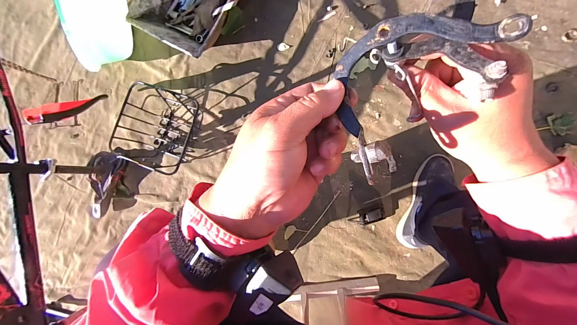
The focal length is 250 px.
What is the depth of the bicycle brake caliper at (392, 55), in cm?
19.0
